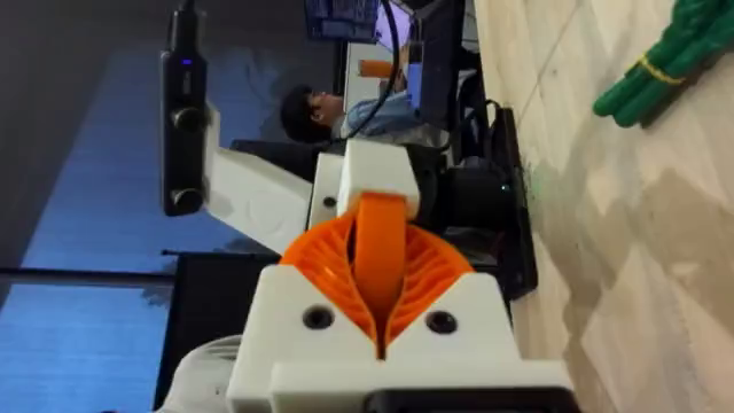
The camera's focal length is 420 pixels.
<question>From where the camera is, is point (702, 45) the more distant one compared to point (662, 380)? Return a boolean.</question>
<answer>false</answer>
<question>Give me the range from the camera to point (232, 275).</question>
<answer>roughly 4.6 ft</answer>
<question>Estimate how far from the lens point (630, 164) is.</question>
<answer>roughly 0.8 ft</answer>
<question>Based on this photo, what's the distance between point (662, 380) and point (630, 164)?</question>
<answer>roughly 0.4 ft</answer>
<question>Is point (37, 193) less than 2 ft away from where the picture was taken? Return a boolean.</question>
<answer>false</answer>
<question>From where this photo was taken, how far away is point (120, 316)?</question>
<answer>roughly 5.4 ft</answer>
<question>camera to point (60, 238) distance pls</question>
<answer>roughly 5.5 ft</answer>
